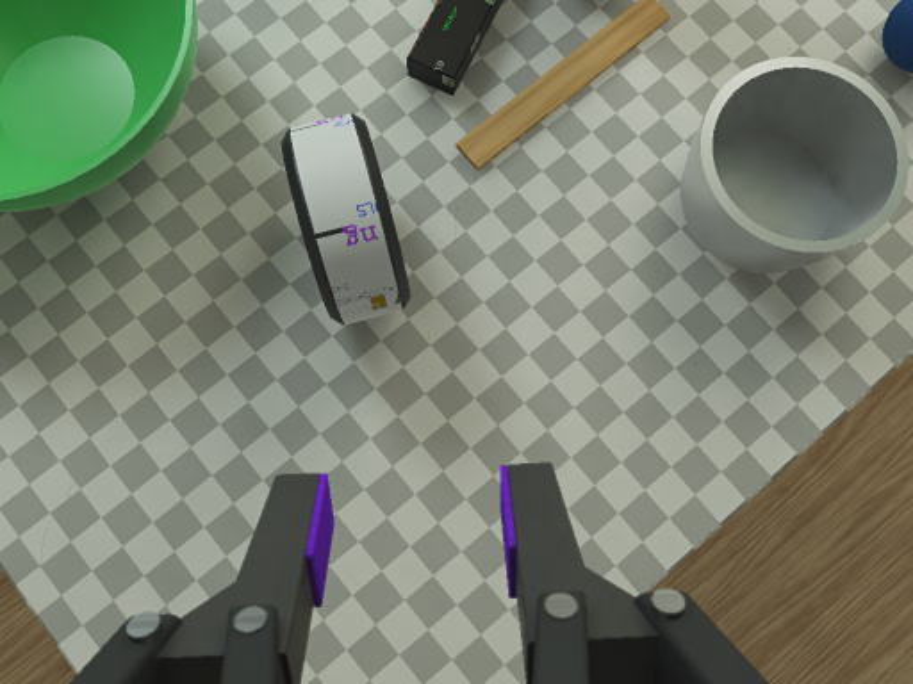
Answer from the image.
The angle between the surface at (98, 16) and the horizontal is 39°.
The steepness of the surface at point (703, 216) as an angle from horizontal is 83°.
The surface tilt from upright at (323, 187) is 89°.
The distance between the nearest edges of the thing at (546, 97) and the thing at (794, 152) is 5.7cm.
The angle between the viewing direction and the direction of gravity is 12°.
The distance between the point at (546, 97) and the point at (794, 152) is 12.4cm.
